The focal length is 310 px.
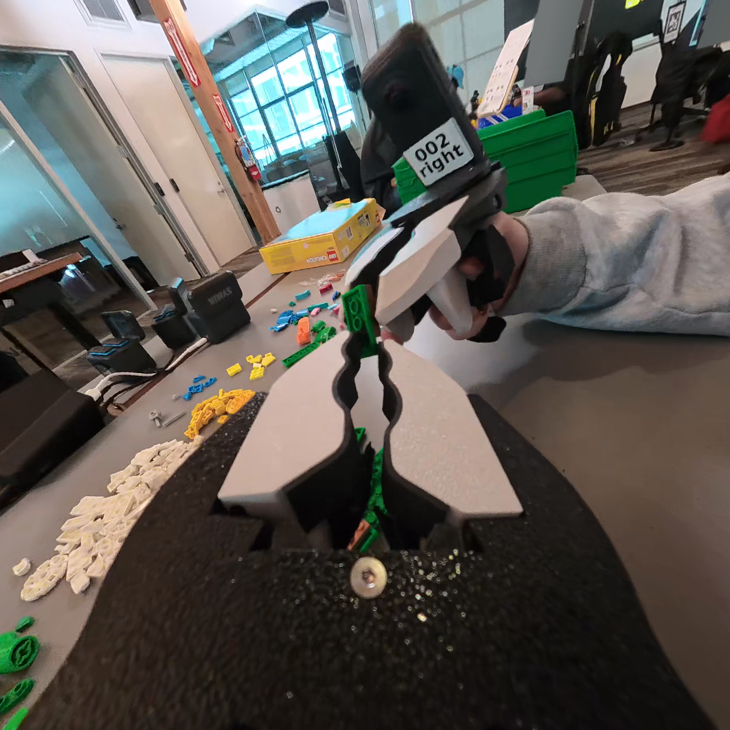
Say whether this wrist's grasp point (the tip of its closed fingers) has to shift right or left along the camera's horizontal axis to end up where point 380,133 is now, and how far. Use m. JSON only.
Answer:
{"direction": "right", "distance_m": 0.094}

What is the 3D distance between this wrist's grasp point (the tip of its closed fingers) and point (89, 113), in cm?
509.7

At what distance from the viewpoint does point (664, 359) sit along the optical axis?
21.7 cm

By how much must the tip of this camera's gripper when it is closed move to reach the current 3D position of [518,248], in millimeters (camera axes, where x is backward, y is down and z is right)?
(-66, -70, 104)

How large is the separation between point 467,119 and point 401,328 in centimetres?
14.2

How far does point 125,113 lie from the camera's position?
343.6 centimetres

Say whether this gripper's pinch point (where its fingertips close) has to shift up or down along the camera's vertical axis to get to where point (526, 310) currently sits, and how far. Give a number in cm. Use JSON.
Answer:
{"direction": "up", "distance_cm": 3.5}

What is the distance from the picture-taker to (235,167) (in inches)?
127.47

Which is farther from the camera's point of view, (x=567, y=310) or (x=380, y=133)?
(x=380, y=133)

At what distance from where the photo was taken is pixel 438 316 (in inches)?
8.58

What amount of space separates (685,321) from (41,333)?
458.5cm

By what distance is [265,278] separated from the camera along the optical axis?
692mm

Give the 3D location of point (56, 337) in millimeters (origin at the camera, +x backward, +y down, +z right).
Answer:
(-3324, -299, -3345)

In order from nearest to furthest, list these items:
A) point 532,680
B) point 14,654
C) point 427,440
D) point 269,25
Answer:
point 532,680
point 427,440
point 14,654
point 269,25

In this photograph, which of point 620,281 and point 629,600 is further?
point 620,281

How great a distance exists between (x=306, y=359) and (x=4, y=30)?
15.977 ft

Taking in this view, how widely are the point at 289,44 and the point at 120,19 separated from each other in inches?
83.32

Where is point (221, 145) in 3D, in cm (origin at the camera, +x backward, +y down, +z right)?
(-313.9, -225.4, -146.7)

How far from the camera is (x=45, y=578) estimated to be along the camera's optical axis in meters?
0.214

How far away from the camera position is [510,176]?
522 mm

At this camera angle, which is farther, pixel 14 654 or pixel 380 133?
pixel 380 133

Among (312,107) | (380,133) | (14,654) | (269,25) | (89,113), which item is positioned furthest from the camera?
(312,107)

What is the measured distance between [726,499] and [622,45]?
11.852ft

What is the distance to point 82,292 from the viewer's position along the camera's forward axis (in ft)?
12.182

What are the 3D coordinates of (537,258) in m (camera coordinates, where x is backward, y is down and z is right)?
(-0.220, -0.077, 0.124)

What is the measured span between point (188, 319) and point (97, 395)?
0.178m

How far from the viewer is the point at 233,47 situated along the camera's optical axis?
4153 millimetres
